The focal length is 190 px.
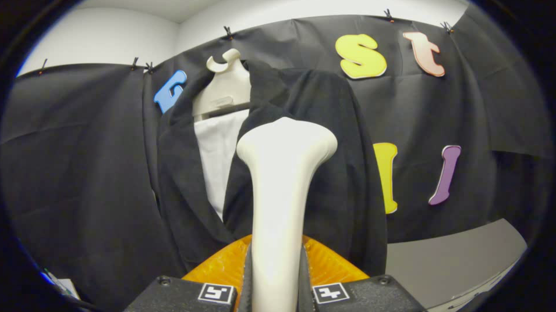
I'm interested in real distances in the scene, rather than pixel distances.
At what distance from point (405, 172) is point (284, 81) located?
1.981 feet

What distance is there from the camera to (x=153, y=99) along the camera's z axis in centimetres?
90.7

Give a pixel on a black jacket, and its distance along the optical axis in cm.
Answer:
(331, 171), 23.9 cm

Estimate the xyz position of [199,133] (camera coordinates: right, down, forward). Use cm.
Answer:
(-13.8, -4.7, 30.9)

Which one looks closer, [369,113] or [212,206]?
[212,206]

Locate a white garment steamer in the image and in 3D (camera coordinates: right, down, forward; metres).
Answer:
[279,205], at (0.001, 0.037, 0.117)

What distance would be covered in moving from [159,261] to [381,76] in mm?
1505

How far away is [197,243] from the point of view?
0.299 meters

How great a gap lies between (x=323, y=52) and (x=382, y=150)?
50.4 centimetres

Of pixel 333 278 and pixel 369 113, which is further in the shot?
pixel 369 113

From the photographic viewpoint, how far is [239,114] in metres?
0.290

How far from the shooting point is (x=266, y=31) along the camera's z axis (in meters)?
0.698

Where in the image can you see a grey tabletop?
(453, 264)

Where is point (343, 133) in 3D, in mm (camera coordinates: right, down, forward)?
(89, -36, 244)

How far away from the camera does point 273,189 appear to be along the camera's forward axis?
123 millimetres

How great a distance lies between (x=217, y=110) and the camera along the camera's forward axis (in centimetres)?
31.3

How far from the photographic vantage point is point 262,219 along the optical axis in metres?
0.115

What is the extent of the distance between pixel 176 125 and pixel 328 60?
2.057ft

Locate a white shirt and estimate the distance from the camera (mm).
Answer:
[215, 165], 299 mm

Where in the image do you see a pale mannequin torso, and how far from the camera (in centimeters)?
[223,95], 31.0 centimeters

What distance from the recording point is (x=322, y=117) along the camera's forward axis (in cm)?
25.1
